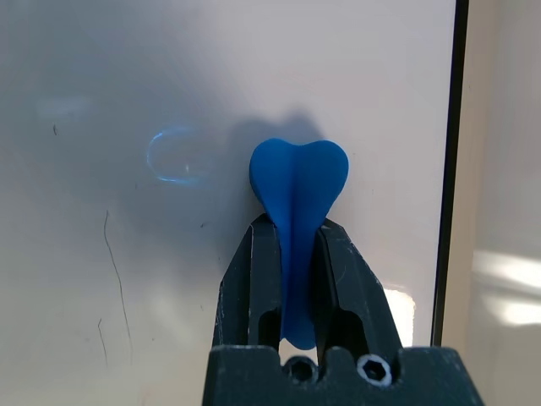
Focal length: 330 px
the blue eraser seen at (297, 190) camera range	11.1 centimeters.
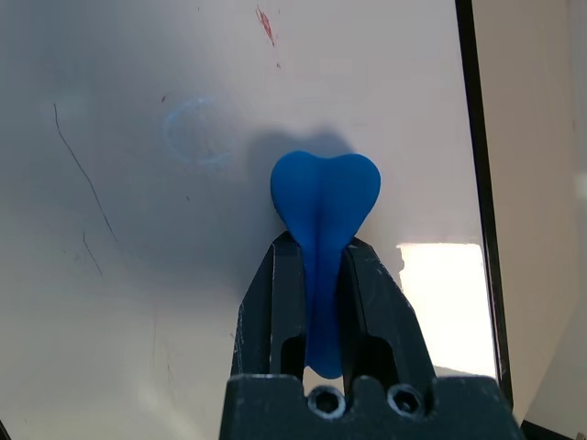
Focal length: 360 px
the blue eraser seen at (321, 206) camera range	10.9 centimeters.
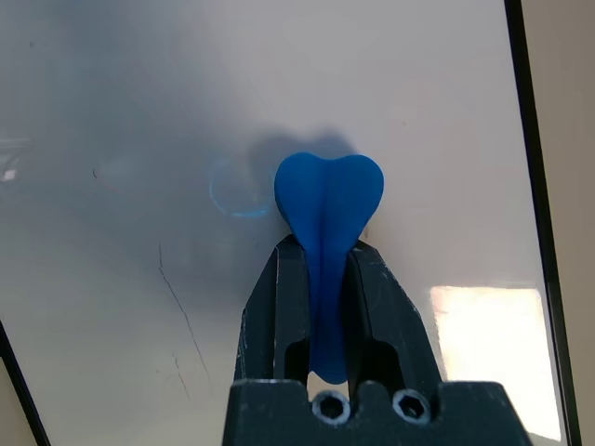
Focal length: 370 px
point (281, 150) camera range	12.1 centimeters.
